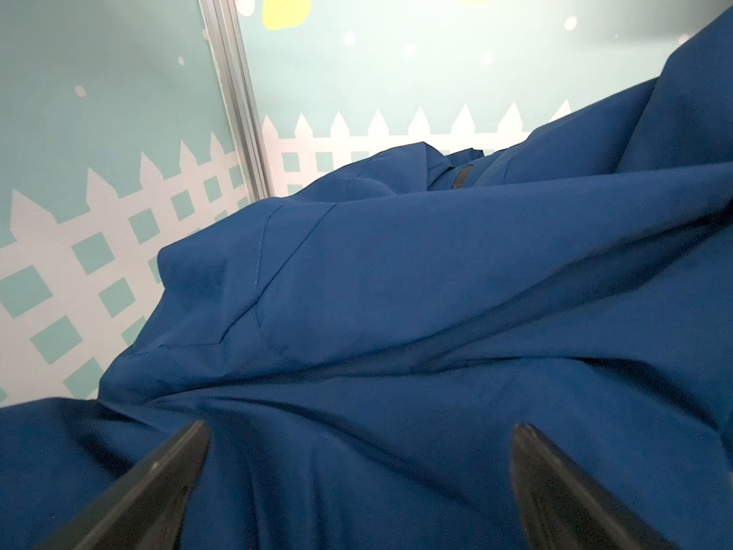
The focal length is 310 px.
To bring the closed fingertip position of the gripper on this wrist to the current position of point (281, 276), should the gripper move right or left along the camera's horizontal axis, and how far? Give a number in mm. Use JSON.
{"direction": "left", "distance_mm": 39}

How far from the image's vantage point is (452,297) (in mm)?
140

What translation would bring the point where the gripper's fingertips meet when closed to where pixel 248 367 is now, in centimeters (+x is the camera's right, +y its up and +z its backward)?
(-5.5, 0.6, -5.2)

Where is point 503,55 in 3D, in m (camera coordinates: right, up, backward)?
(0.166, 0.251, -0.372)

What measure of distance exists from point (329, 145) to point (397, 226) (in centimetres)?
36.6

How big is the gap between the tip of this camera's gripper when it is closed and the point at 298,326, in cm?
6.2

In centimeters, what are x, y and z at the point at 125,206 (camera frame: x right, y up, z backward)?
(-25.3, 6.7, -31.3)

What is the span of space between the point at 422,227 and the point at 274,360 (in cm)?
9.2

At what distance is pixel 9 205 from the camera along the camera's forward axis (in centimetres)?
22.5

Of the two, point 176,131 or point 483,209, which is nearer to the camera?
point 483,209

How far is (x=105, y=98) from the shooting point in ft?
0.934

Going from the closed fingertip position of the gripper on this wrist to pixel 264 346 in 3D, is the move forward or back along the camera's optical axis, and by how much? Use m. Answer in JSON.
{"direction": "forward", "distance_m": 0.049}

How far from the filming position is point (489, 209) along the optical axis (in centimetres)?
14.2

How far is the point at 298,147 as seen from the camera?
0.478 m

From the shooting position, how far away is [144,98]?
32.4 cm

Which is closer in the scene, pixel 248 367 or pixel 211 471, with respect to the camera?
pixel 211 471

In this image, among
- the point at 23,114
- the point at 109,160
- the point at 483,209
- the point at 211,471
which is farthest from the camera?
the point at 109,160

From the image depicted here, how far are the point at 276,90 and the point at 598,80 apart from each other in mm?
417

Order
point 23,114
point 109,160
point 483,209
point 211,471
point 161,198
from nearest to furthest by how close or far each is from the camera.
point 211,471 < point 483,209 < point 23,114 < point 109,160 < point 161,198

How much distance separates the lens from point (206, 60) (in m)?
0.401

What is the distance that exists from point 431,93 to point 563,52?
15.3 cm

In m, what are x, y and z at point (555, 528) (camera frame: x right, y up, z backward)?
(0.047, -0.060, -0.080)

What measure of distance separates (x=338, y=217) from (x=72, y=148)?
0.923 feet

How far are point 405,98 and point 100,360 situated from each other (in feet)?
1.496

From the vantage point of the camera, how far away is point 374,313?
143mm

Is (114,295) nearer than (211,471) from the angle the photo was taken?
No

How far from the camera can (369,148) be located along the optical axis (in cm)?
45.6
